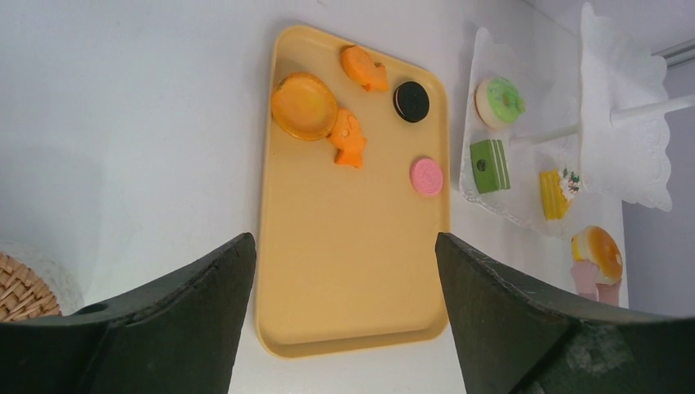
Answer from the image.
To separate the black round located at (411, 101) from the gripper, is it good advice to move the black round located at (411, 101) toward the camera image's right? yes
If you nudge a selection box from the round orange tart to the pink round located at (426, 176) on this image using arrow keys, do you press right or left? right
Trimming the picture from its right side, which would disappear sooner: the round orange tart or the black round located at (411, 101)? the black round
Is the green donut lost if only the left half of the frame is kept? yes
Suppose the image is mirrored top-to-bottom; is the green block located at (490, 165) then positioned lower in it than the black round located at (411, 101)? no
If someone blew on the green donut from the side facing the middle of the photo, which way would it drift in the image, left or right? right
